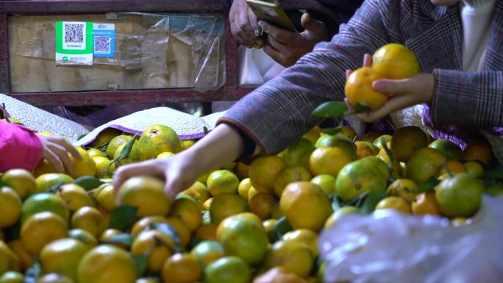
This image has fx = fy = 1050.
Input: depth from camera for the ripe yellow orange at pixel <305, 206>
Measure in m.
Output: roughly 1.46 m
Input: The ripe yellow orange at pixel <305, 206> to the green leaf at pixel <331, 109>, how far (m)?
Output: roughly 0.18 m
Input: the depth at the green leaf at pixel <331, 109> (m)?
Output: roughly 1.58 m
Input: Could you tell me whether the ripe yellow orange at pixel <305, 206> would fit into a gap 0.15 m wide? (Y/N)
Output: Y
Input: Any idea how wide the orange at pixel <145, 195> is (m)?
Output: roughly 0.07 m
